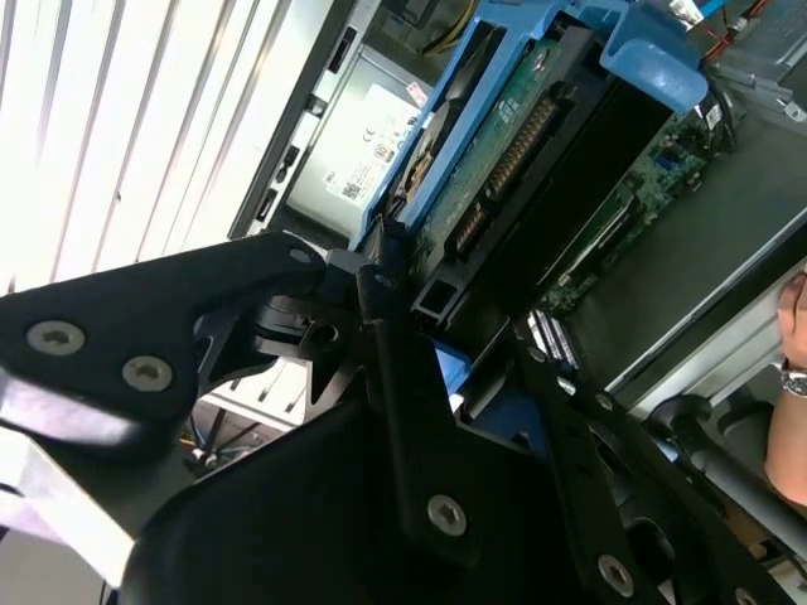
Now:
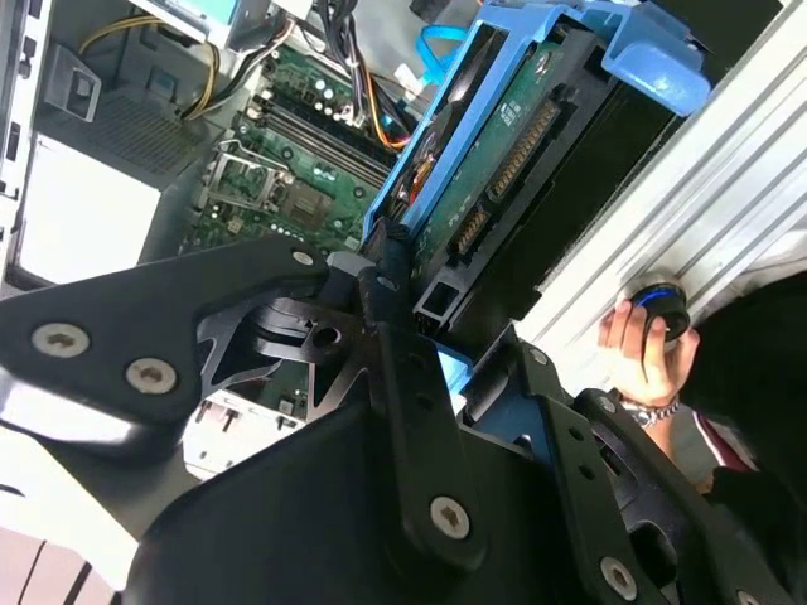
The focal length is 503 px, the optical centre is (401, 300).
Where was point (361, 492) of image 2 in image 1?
on the gripper
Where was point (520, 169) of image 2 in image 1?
moved
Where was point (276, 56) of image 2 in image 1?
out of view
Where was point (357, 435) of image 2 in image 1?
on the gripper
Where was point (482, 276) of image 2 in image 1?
moved
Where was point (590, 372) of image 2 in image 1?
[760, 339]
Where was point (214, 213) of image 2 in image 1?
hidden
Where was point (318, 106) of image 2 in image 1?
hidden
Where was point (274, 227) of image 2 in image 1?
hidden
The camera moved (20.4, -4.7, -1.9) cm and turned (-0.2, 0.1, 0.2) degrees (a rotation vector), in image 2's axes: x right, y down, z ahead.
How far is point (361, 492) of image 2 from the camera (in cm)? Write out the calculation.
Match in image 1: it moves with the camera, so can't triangulate
Estimated depth ≈ 7.0 cm
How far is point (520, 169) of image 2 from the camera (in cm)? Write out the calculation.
Match in image 1: it moved, so can't triangulate
Estimated depth ≈ 10.9 cm
